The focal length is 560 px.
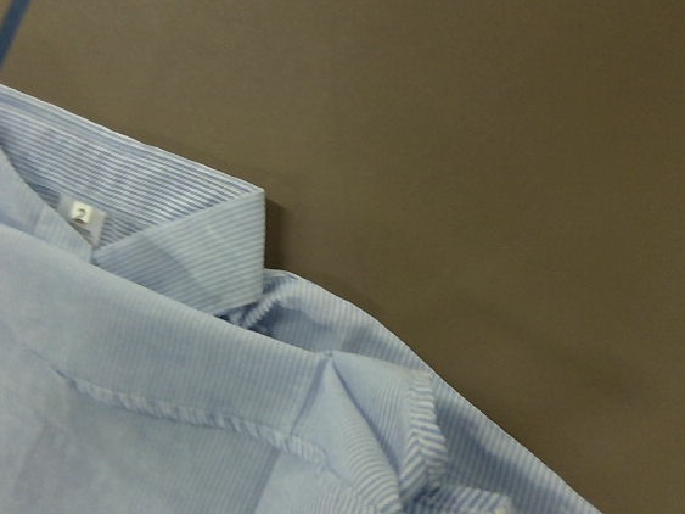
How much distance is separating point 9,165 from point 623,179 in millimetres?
269

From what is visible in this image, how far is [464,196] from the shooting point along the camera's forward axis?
23.6 centimetres

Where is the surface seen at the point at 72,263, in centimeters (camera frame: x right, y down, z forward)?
(-11.5, 0.3, 23.8)

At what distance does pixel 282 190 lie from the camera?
24.9 cm

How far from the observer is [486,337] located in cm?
23.4

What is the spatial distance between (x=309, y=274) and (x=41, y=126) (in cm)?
14.7

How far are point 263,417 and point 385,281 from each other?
76 mm

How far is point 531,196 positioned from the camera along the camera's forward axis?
23.1cm

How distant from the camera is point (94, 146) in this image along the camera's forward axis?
0.853 ft

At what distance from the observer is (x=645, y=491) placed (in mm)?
224

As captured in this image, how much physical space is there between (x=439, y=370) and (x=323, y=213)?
8.4 cm

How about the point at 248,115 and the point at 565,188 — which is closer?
the point at 565,188

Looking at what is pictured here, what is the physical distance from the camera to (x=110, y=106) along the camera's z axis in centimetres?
26.4

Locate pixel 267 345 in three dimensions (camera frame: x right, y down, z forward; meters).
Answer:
(-0.029, 0.034, 0.219)

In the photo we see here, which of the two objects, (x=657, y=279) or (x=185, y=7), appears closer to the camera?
(x=657, y=279)

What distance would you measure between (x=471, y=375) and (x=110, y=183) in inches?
7.18

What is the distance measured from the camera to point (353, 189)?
244 millimetres

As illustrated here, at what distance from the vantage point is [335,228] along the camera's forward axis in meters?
0.245

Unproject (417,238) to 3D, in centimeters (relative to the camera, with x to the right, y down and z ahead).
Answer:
(3.2, -0.8, 23.9)

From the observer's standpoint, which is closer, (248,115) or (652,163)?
(652,163)
